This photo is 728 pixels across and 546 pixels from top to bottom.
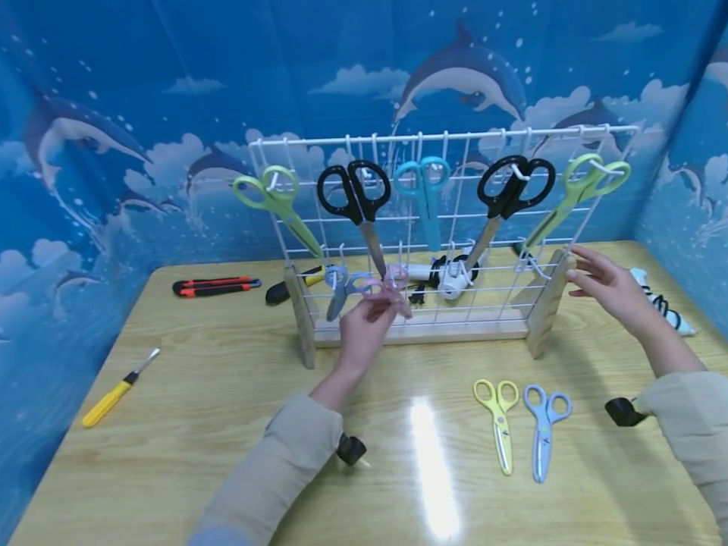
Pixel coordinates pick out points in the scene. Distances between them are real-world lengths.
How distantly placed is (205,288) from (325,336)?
26.8 cm

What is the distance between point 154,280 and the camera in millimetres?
706

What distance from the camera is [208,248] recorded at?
2.367 ft

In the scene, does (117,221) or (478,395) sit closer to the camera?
(478,395)

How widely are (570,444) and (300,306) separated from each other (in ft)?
1.336

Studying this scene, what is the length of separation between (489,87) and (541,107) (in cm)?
9.6

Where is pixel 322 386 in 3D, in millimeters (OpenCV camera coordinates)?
(-47, 143, 410)

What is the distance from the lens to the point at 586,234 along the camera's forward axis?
727 mm

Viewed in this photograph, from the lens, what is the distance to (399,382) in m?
0.539

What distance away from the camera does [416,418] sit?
1.638 ft

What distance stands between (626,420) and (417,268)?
401 mm

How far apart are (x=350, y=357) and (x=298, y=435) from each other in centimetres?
10.4

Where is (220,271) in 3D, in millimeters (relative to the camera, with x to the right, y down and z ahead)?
(-281, -3, 715)

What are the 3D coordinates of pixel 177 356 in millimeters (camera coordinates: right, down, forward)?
(-304, 151, 596)

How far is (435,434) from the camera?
480 mm

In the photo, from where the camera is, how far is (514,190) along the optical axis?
0.351m

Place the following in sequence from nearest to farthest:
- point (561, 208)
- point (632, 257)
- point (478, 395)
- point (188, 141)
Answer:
point (561, 208), point (478, 395), point (188, 141), point (632, 257)

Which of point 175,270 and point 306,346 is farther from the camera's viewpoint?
point 175,270

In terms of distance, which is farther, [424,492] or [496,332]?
[496,332]

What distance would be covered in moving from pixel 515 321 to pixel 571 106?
376 mm

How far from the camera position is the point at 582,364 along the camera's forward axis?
1.773ft

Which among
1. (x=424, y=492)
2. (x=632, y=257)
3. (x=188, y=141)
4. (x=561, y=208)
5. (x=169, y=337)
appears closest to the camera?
(x=561, y=208)

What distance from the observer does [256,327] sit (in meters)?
0.635
